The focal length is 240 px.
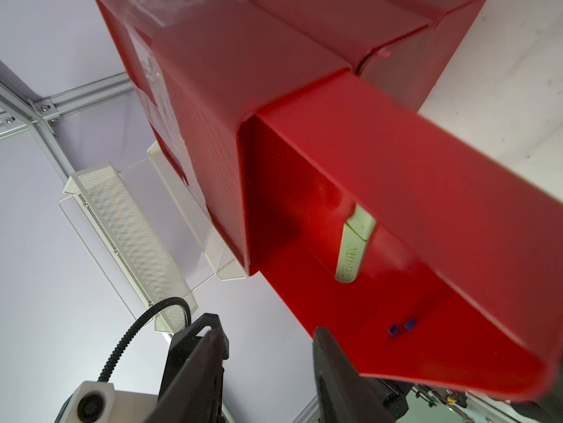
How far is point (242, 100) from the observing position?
3.74 inches

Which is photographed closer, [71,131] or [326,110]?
[326,110]

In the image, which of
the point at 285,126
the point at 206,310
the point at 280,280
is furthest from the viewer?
the point at 206,310

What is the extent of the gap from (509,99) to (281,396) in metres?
0.851

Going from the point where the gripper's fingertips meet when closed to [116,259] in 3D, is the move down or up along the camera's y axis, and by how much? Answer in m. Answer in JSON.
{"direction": "down", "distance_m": 0.054}

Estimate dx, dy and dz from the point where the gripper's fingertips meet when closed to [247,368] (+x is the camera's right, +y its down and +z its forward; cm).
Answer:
(-9.4, 37.9, 59.8)

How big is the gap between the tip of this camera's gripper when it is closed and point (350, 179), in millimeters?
67

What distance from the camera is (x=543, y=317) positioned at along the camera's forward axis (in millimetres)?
66

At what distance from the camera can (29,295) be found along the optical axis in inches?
17.78

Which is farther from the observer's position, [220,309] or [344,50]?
[220,309]

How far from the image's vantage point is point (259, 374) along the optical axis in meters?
0.713

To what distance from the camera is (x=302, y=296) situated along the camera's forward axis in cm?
23.4

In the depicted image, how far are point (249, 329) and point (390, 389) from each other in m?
0.376

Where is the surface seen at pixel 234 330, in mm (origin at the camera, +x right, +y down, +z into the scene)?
(-137, 313, 670)

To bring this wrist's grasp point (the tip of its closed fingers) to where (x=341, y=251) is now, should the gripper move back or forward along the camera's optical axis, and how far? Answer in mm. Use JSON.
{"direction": "forward", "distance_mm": 116}

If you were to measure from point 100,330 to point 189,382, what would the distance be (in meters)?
0.626

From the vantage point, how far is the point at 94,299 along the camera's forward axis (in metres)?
0.503

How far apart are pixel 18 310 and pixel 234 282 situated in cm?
45.9

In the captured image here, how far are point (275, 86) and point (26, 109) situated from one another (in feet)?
1.905

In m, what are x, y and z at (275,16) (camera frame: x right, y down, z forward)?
(-0.004, -0.106, 0.136)

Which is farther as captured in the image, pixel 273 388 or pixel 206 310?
pixel 273 388

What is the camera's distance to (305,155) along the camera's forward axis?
8.7 centimetres

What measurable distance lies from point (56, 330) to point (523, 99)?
2.597 feet

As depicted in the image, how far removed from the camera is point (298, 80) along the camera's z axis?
10.4 cm

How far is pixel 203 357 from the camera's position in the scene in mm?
76

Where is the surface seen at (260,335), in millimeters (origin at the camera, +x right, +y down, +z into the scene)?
(-65, 344, 711)

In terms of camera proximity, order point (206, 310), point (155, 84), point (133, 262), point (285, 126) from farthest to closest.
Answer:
point (206, 310), point (133, 262), point (155, 84), point (285, 126)
